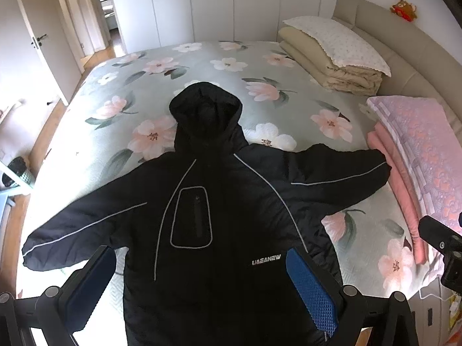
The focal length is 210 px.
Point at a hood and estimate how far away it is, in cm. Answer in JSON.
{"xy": [207, 112], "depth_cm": 71.3}
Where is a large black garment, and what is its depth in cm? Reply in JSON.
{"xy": [209, 218], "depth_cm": 53.5}
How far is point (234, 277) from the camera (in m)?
0.453
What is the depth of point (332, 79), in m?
0.852
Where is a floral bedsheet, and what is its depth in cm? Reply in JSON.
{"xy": [118, 122], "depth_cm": 77.7}
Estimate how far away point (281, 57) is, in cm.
109.8
